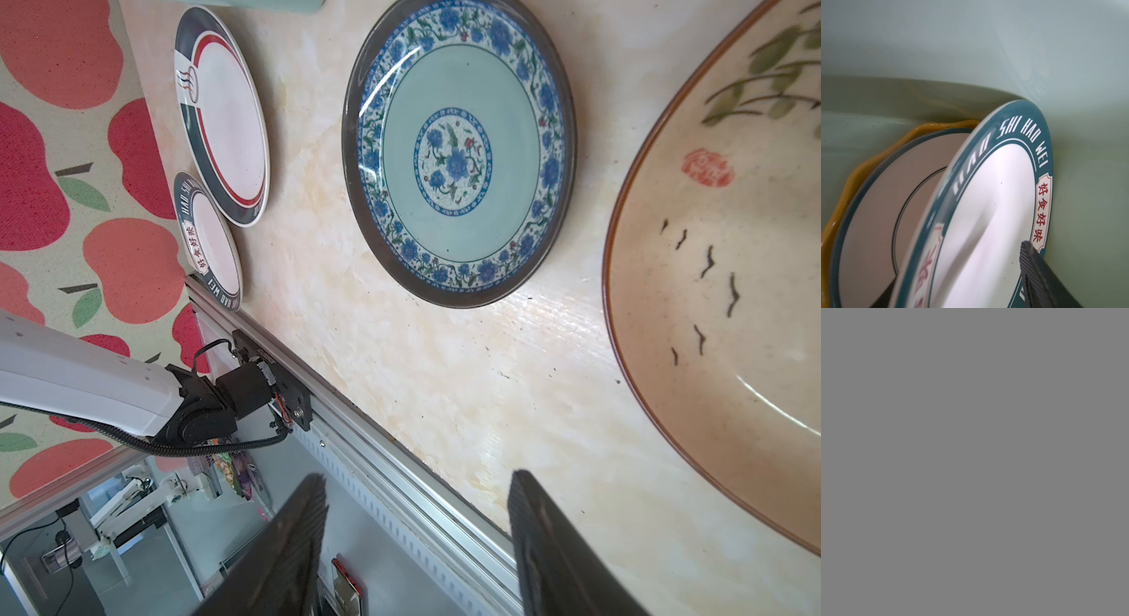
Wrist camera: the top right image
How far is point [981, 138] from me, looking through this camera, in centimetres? Point [981, 138] sits about 6.9 cm away.
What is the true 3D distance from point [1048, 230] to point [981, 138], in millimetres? Close to 165 mm.
